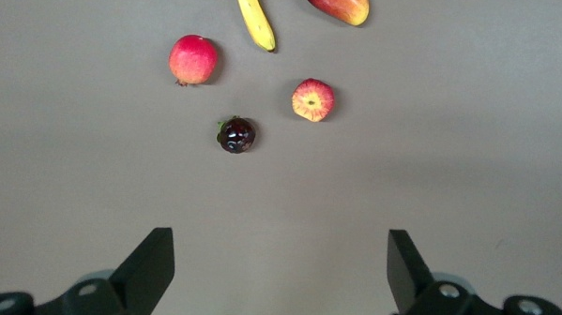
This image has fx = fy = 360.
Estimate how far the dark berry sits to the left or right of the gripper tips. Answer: left 3.9 inches
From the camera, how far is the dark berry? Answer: 23.6 inches
